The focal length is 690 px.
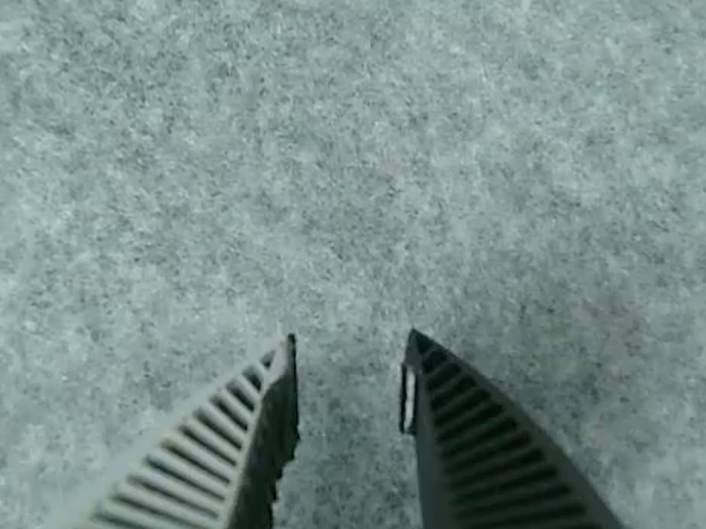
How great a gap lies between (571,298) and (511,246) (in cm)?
1.9

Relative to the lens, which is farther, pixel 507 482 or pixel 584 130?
pixel 584 130

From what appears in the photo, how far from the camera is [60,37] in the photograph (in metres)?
0.161

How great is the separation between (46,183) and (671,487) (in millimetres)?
164

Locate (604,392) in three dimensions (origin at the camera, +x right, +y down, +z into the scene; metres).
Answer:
(0.060, 0.031, 0.166)

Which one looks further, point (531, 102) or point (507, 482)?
point (531, 102)

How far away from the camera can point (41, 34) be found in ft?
0.528

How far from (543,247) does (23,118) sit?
0.407ft

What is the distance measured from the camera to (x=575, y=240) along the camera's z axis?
0.167 metres

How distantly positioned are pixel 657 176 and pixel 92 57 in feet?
0.451

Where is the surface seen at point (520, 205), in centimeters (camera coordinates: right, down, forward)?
(4.0, -1.4, 16.6)

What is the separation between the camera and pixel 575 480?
0.284 ft

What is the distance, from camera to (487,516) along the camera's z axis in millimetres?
83

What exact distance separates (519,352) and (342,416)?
0.045m

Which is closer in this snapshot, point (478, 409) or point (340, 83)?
point (478, 409)

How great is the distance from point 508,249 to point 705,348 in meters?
0.055

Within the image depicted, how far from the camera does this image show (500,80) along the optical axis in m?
0.167

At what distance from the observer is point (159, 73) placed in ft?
0.533

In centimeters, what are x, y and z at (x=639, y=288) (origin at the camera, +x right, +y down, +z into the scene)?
(7.0, 0.6, 16.8)

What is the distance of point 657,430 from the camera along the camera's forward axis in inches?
6.61

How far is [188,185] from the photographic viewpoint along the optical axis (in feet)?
0.534
